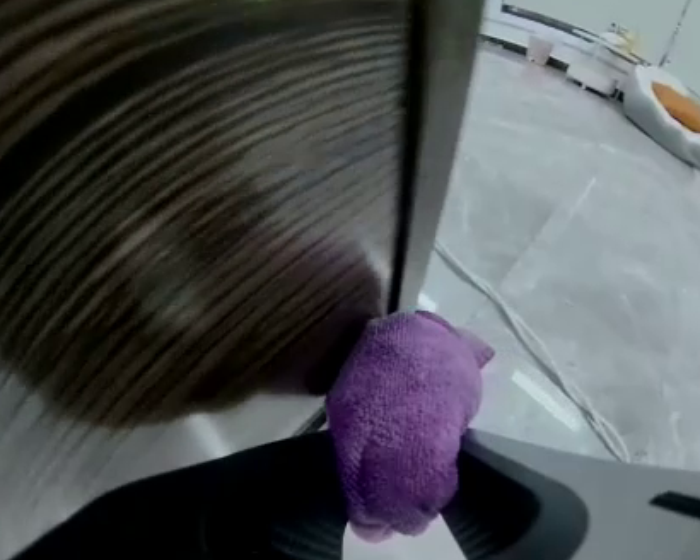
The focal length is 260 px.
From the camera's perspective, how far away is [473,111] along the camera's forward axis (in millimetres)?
851

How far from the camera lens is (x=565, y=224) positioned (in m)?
0.495

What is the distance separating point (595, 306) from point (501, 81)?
1.484 m

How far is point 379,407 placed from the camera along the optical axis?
0.070 metres

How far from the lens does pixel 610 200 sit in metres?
0.553

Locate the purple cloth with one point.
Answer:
(396, 405)

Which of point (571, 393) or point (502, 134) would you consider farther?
point (502, 134)

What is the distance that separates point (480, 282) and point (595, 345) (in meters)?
0.248

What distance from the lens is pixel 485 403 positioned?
0.314 m

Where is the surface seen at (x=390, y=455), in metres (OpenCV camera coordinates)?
(0.011, 0.051, 0.065)

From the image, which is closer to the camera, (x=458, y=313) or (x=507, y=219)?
(x=458, y=313)

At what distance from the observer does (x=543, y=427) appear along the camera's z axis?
280mm

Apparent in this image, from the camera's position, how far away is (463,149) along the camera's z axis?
0.679 meters

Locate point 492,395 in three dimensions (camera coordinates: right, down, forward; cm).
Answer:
(20.6, 16.8, 31.9)

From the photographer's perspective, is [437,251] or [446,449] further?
[437,251]

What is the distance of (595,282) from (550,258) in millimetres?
114

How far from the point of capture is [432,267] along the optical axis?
1.480ft

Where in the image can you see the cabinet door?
(123, 193)

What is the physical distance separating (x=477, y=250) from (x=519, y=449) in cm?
46.7
